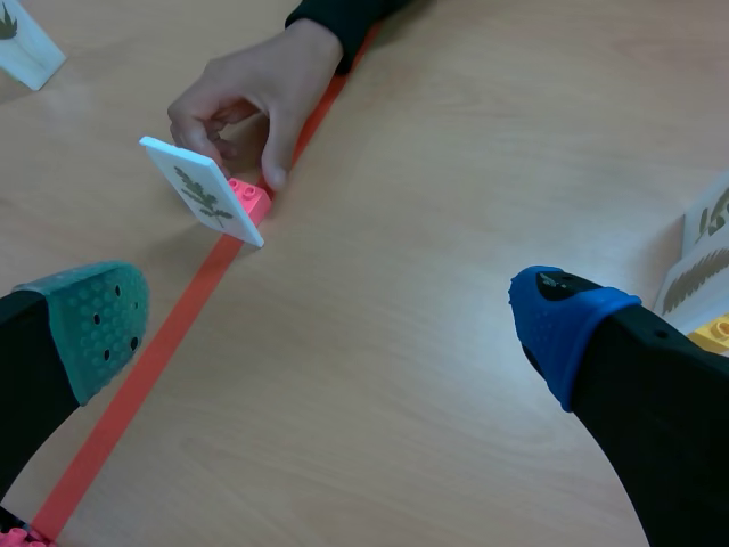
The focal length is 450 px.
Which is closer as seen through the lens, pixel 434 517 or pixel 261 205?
pixel 434 517

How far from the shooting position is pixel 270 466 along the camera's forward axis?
270mm

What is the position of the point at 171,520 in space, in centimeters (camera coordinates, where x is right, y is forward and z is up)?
(-11.9, 26.3, -14.9)

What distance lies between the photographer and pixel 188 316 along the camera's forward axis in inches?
12.62

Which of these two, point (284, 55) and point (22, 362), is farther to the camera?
point (284, 55)

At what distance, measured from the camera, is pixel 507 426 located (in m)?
0.266

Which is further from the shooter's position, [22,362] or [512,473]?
[512,473]

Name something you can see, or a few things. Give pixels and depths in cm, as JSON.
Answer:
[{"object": "card", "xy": [202, 192], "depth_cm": 29.3}]

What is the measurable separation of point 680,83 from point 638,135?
69 mm

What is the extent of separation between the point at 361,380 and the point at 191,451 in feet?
0.380

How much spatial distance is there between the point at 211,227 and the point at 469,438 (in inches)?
9.62

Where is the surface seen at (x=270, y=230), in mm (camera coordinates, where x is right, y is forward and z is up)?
(-78, 345, 31)

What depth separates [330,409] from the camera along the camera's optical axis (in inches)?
11.09

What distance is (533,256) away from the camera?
31.2 cm

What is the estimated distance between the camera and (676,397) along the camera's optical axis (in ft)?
0.217

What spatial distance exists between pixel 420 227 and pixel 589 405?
0.822 feet

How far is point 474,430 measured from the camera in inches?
10.52

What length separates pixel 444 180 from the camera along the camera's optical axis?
1.145 ft
